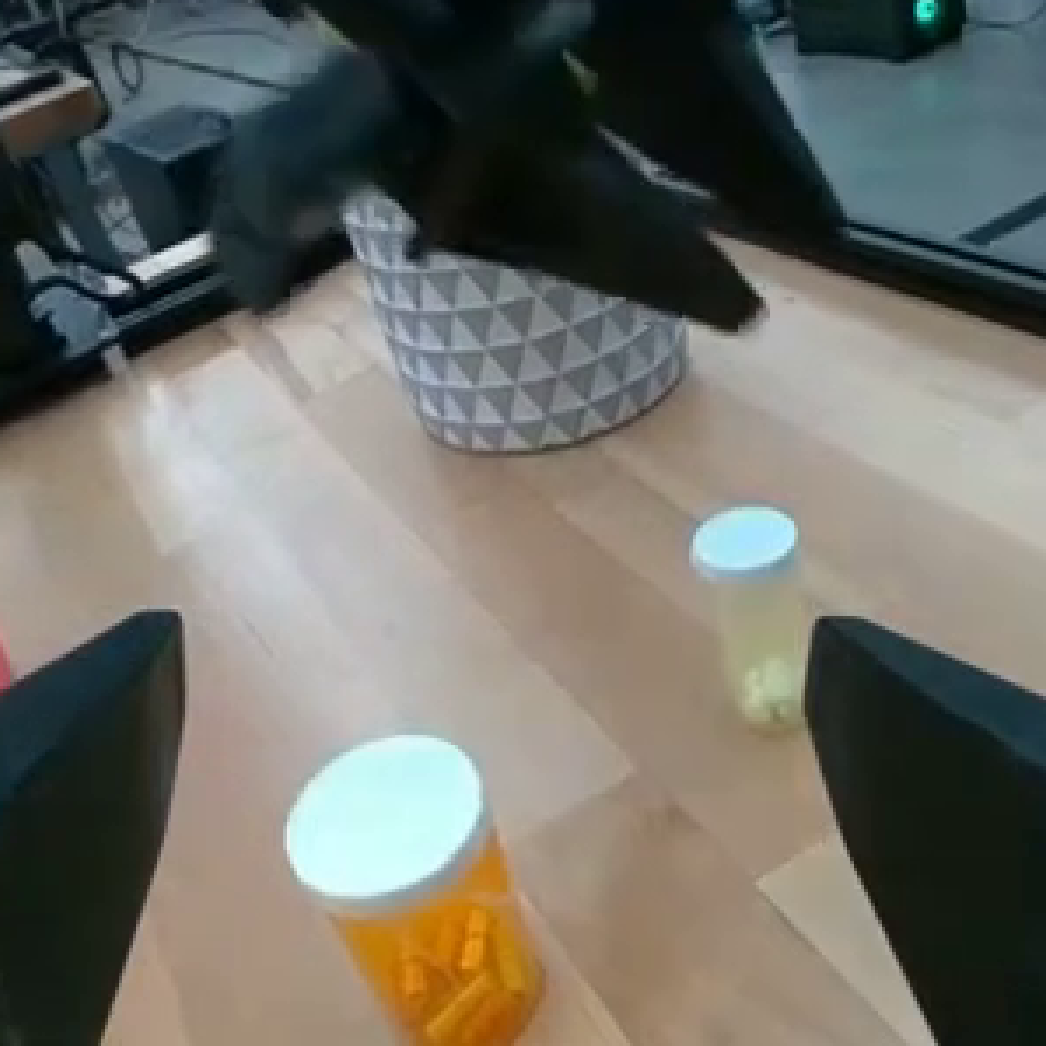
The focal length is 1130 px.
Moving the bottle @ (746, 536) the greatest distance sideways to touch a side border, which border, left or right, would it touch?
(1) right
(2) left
2
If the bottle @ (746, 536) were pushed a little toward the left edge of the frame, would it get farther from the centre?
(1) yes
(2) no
2
